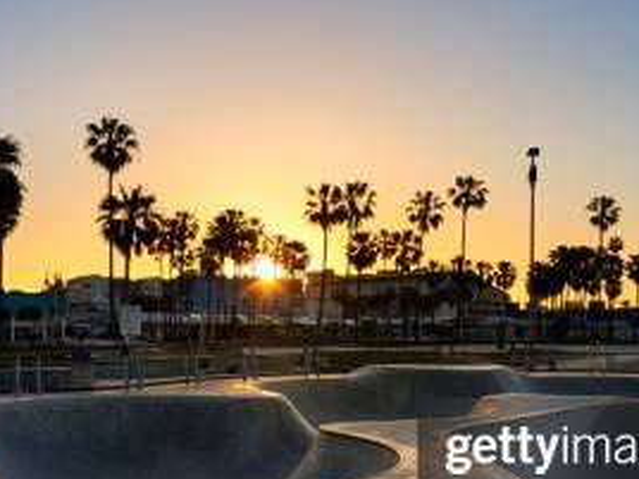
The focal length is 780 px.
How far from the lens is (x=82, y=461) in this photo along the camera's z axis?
62.8 ft

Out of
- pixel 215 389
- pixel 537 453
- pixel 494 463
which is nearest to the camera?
pixel 494 463

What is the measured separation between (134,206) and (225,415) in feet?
155

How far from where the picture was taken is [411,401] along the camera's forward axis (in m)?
30.5

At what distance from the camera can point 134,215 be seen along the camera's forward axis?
219 ft

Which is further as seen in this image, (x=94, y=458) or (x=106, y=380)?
(x=106, y=380)

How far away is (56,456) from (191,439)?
360cm

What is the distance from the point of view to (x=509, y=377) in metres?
30.9

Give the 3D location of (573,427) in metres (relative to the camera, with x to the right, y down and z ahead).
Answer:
(6.62, 4.97, 20.34)

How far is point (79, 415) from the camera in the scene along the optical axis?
66.7 ft

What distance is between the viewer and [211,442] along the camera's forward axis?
67.7 feet

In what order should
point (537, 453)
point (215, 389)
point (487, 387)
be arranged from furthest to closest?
point (487, 387) → point (215, 389) → point (537, 453)

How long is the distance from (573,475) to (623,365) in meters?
18.6

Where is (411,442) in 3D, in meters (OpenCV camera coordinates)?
(2.05, 4.58, 17.31)

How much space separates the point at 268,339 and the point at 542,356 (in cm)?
3316

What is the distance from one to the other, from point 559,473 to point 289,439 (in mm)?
7048

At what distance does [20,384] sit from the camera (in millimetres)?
24266

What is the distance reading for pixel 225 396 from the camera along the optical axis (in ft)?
72.2

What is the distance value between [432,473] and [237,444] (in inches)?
328

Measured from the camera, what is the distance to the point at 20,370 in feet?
77.0

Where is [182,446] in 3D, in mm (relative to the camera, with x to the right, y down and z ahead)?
(-3699, 5603, 20450)

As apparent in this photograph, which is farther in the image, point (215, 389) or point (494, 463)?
point (215, 389)
